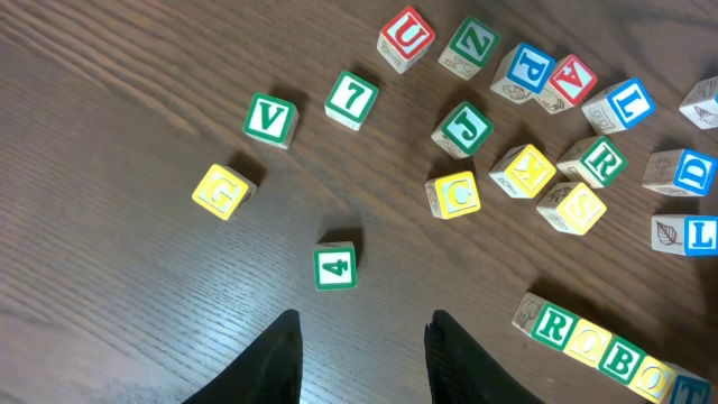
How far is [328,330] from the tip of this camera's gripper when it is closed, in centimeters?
21.4

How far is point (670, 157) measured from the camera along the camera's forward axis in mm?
288

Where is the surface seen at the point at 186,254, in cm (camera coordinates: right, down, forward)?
(-13.8, 4.1, 28.7)

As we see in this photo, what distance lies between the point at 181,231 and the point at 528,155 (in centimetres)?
27.4

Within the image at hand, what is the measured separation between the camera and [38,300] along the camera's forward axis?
0.28 metres

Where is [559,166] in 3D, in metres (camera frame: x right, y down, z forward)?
(0.164, -0.030, 0.301)

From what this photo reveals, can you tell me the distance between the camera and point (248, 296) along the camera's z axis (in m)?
0.29

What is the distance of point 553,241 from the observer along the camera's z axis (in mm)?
305

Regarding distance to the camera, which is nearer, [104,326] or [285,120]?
[285,120]

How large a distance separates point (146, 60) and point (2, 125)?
11.9cm

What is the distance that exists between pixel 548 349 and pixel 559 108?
0.20 metres

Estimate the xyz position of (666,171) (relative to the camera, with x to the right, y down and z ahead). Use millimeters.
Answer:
(243, -25, 287)

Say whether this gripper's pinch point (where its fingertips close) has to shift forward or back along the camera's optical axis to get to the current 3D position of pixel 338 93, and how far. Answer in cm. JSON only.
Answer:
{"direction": "forward", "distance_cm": 16.7}

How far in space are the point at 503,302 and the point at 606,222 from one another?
11.2cm

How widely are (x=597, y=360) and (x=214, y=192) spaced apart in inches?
12.35

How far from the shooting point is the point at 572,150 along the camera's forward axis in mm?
295

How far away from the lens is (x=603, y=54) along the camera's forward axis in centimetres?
30.5

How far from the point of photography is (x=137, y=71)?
28.2cm

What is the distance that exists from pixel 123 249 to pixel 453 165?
0.890 ft

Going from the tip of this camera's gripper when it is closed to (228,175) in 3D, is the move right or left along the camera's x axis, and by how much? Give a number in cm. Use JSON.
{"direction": "left", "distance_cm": 9.3}

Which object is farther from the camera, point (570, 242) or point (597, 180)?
point (570, 242)

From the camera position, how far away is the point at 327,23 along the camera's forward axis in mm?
290

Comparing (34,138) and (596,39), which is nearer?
(34,138)

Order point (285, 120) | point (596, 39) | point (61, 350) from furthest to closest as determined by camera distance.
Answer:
point (596, 39)
point (61, 350)
point (285, 120)

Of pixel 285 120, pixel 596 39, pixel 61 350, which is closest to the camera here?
pixel 285 120

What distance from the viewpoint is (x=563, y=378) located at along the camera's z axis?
0.31 meters

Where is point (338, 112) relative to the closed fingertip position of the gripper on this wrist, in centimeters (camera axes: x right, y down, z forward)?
(-1.6, -9.8, 16.7)
